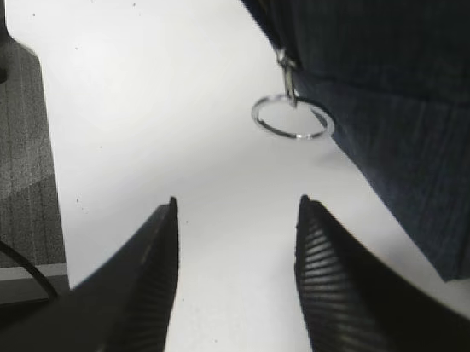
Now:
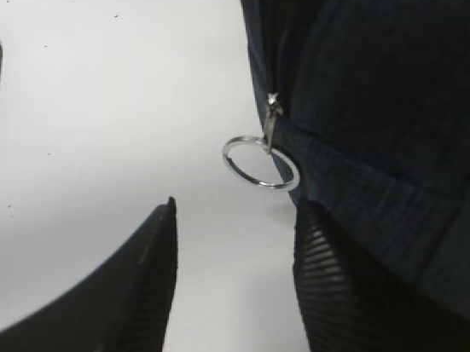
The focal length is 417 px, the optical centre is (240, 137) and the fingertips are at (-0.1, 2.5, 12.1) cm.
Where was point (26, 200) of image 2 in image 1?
[91, 192]
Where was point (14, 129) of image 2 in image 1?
[68, 131]
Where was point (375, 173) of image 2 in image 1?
[403, 101]
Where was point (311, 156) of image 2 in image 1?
[336, 99]
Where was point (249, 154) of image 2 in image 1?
[277, 112]
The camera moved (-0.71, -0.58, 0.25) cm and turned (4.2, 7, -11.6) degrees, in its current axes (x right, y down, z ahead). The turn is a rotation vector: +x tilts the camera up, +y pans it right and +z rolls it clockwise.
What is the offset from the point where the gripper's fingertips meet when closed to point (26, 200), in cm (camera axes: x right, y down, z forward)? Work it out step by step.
Match in image 1: (91, 192)
Lens distortion: small
Without the rotation = (91, 192) rotated by (-4.2, -7, 11.6) degrees = (17, 189)
Parallax in y = 189 - 200 = -11 px
Pixels from centre = 189 - 137 = 52 px
Depth = (focal length × move down - pixels from centre × move ahead) / parallax = (417 × (-0.58) - 52 × 0.25) / (-11) = (-241.86 - 13) / (-11) = -254.86 / (-11) = 23.2 cm
Right of the camera = (x - centre x) × depth / focal length = (26 - 240) × 23.2 / 417 = -11.9 cm
Down from the camera = (y - centre y) × depth / focal length = (200 - 137) × 23.2 / 417 = 3.5 cm
From the fingertips = (right, down, depth) - fingertips = (-11.9, 3.5, 23.2) - (-0.1, 2.5, 12.1) = (-11.8, 1.0, 11.1) cm
Between the fingers? no
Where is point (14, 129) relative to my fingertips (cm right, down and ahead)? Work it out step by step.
Match in image 1: (68, 131)
Lens distortion: small
Without the rotation = (68, 131) rotated by (-4.2, -7, 11.6) degrees = (8, 120)
Parallax in y = 120 - 129 = -9 px, too small to triangulate
Depth ≈ 26.5 cm
Right of the camera ≈ -14.2 cm
Down from the camera ≈ -0.5 cm
From the fingertips = (right, down, depth) - fingertips = (-14.2, -0.5, 26.5) - (-0.1, 2.5, 12.1) = (-14.1, -3.0, 14.4) cm
Between the fingers? no
